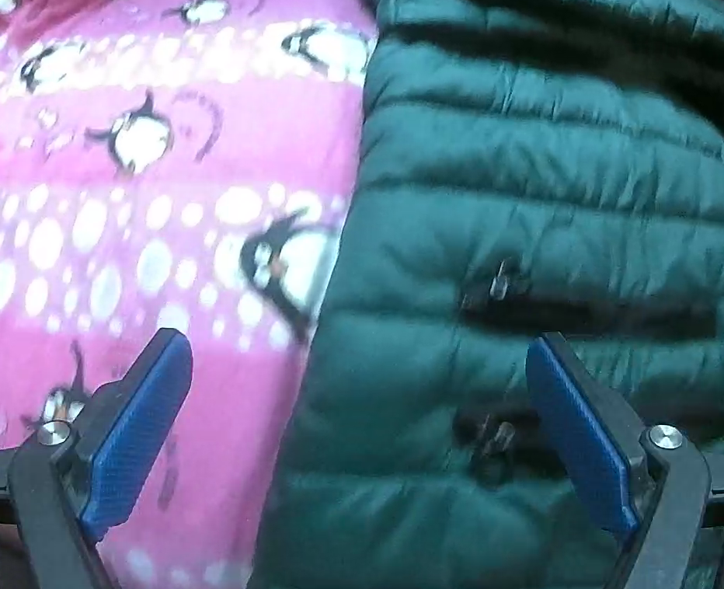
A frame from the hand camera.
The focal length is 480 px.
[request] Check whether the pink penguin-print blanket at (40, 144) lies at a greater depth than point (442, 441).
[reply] Yes
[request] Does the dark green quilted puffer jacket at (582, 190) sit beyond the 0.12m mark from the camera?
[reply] Yes
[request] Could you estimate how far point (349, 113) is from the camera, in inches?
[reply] 8.4in
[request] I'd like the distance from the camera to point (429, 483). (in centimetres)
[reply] 13.5cm
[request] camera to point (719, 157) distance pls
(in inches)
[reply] 7.8in
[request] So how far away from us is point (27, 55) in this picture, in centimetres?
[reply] 24.6cm
